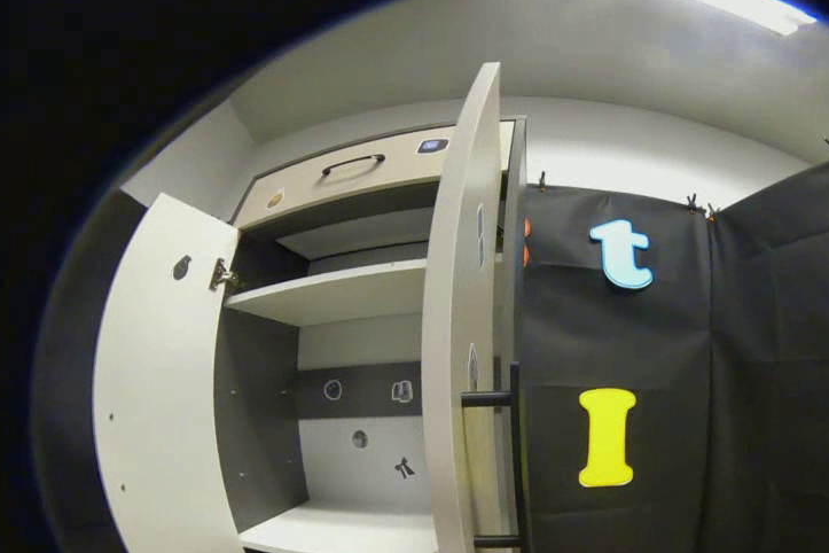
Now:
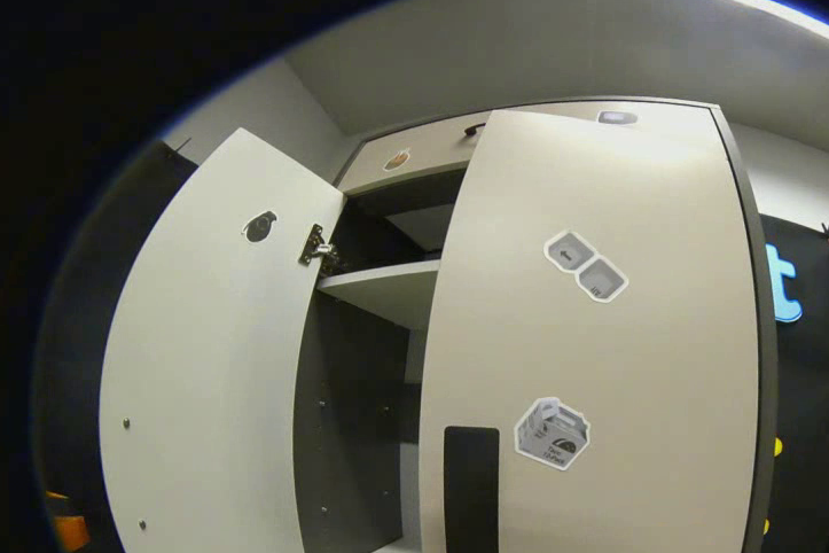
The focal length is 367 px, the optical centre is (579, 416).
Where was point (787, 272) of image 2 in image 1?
[639, 244]
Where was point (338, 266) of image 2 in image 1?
[239, 286]
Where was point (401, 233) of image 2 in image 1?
[289, 250]
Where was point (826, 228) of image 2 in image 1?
[690, 201]
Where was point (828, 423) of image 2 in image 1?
[684, 378]
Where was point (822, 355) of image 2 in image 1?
[676, 315]
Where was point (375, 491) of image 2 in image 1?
[281, 461]
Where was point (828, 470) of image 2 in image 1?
[689, 421]
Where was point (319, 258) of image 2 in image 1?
[223, 283]
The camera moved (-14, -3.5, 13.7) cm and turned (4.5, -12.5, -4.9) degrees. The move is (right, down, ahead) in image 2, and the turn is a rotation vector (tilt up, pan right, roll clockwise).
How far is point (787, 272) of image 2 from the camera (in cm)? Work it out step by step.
Same point in image 1: (639, 244)
Lens distortion: too large to triangulate
Depth by eye ~ 87.4 cm
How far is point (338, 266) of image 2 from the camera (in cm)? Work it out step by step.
Same point in image 1: (239, 286)
Lens distortion: too large to triangulate
Depth by eye ~ 35.4 cm
